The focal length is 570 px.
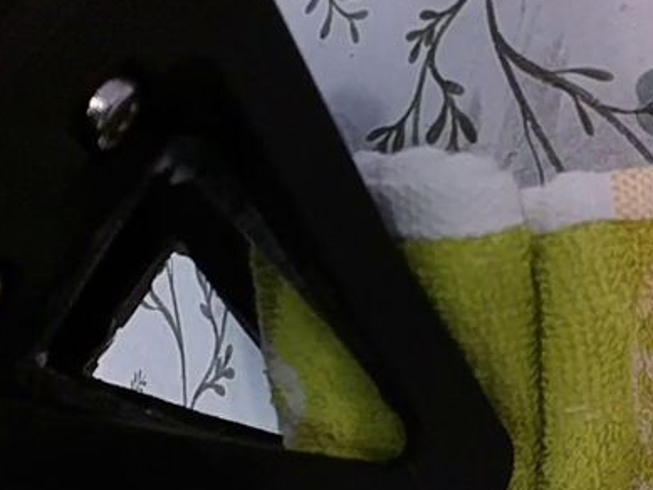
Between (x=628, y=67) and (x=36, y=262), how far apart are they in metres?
0.097

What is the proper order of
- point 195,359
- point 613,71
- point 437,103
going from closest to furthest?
point 613,71
point 437,103
point 195,359

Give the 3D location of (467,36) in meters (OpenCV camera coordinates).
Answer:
(0.029, -0.044, 0.113)

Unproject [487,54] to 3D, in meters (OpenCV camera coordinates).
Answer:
(0.032, -0.039, 0.109)

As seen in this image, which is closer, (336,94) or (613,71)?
(613,71)

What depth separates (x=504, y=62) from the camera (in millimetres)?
107

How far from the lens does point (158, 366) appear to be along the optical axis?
6.41 inches

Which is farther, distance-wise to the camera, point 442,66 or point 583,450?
point 442,66

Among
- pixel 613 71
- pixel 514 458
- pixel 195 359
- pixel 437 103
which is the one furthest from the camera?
pixel 195 359

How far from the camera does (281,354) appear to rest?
0.252 feet

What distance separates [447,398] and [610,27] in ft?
0.253

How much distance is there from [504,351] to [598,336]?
0.018 metres

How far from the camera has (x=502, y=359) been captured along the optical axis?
0.071 meters

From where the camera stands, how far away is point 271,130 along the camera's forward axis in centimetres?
5.6

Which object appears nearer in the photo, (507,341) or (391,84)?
(507,341)

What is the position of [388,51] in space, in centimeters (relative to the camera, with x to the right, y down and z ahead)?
(1.3, -4.4, 12.5)

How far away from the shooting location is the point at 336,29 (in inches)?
5.35

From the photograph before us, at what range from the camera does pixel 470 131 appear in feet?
0.359

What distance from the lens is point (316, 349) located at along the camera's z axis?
0.073 metres

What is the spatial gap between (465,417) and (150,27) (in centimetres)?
5.5

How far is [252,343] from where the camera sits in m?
0.139

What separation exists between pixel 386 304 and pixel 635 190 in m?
0.051
